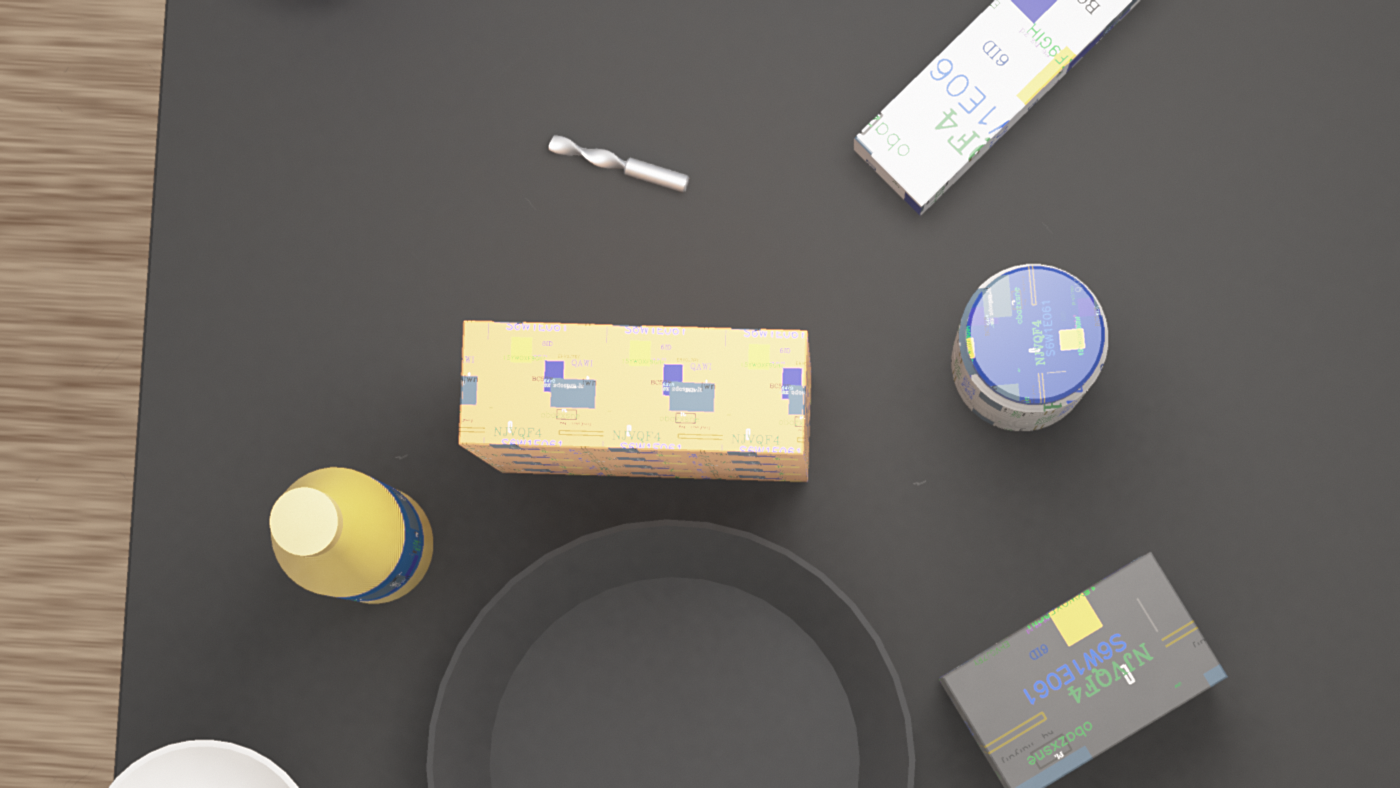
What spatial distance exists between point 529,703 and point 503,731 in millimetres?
19

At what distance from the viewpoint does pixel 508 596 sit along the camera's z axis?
5.625ft

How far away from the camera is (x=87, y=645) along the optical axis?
8.024 ft

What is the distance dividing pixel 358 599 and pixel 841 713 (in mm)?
250

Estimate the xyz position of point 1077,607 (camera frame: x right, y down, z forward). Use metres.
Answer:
(0.181, 0.102, 1.664)

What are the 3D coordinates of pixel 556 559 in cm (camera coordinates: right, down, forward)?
(-7.1, 8.2, 171.5)

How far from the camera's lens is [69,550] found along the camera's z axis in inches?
96.54

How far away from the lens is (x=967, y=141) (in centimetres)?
172.9

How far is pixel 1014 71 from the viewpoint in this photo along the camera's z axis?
5.680ft

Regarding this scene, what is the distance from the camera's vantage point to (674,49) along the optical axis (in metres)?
1.777

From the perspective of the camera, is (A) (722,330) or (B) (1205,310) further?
(B) (1205,310)

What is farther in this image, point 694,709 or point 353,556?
point 694,709

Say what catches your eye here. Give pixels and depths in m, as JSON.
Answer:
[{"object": "bottle", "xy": [351, 536], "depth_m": 1.575}, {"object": "box", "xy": [1083, 676], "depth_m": 1.661}]

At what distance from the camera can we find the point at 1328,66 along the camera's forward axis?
1763 mm

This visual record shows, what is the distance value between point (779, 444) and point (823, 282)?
222mm

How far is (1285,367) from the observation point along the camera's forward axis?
1750 mm

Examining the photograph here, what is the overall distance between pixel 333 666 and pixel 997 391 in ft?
1.248
